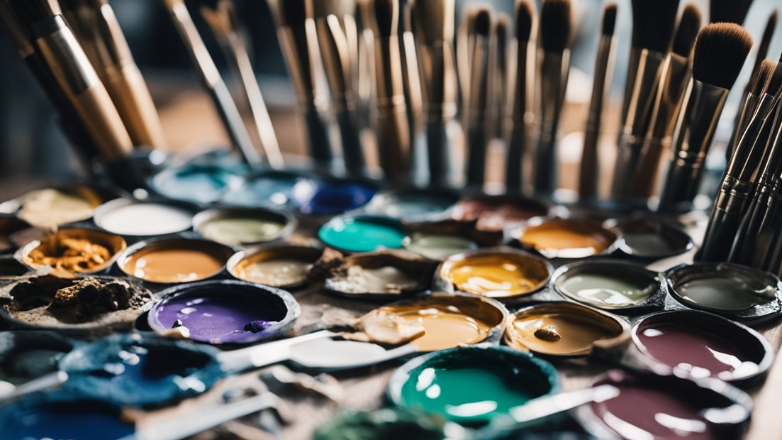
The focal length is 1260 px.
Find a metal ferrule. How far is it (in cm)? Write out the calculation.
Location: (637, 112)
Endpoints: (619, 196), (650, 50)
Size in the image = √((650 - 619)² + (196 - 50)²) = 149 px
Real size ≈ 6.2 cm
Depth = focal length × real size / size in the image = 1260 × 6.2 / 149 = 52.4 cm
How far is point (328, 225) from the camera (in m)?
0.522
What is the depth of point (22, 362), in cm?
42.3
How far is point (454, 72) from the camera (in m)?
0.561
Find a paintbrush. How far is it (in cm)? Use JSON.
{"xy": [646, 58], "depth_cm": 50.7}
